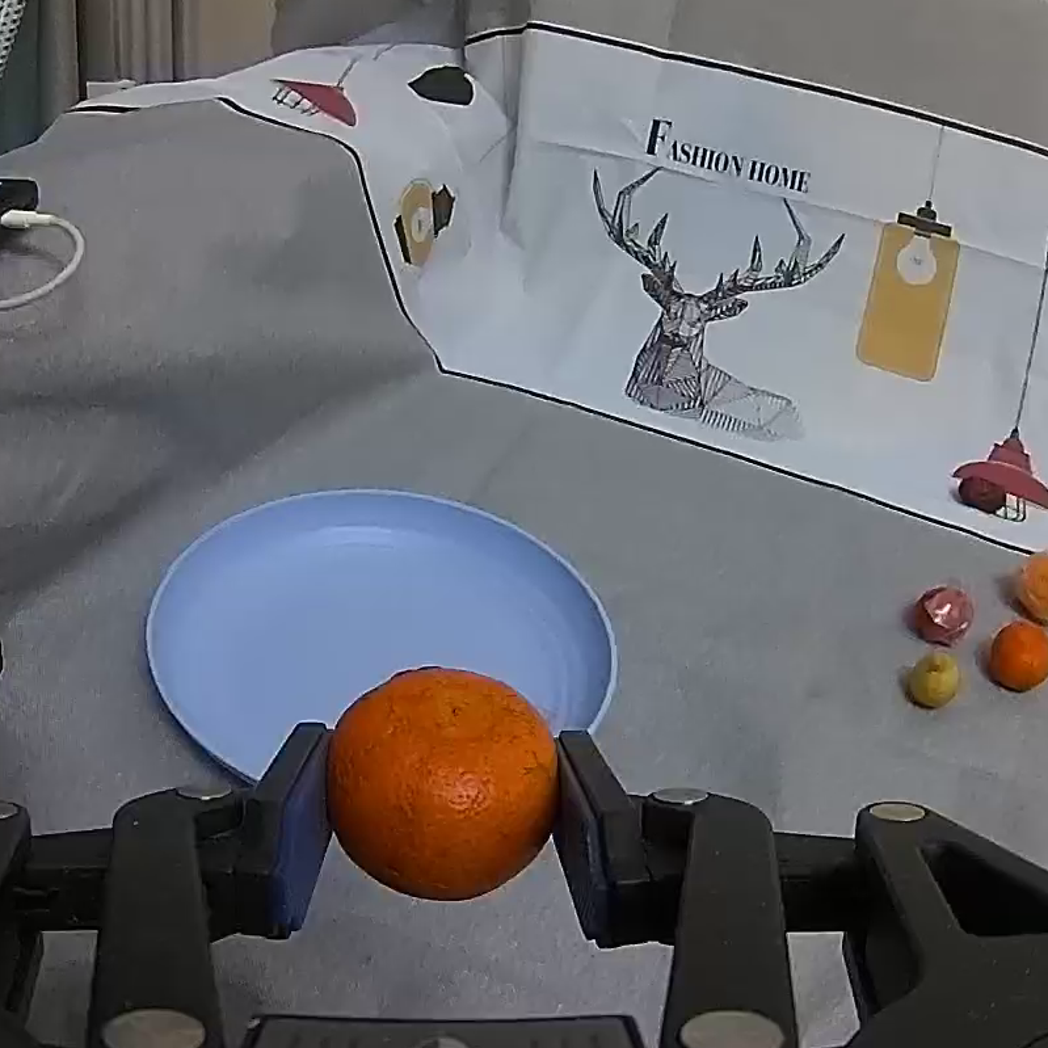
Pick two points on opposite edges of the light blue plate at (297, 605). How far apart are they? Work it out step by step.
True size ≈ 20.1 cm
Edges: (148, 655), (590, 590)
Apparent size = √((590 - 148)² + (655 - 590)²) = 447 px
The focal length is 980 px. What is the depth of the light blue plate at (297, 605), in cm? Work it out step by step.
Depth = focal length × true size / apparent size = 980 × 20.1 / 447 = 44.1 cm
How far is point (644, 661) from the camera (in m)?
0.452
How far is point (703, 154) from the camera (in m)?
0.688
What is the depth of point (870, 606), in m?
0.499
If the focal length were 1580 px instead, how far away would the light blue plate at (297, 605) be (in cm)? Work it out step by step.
Depth = focal length × true size / apparent size = 1580 × 20.1 / 447 = 71.0 cm
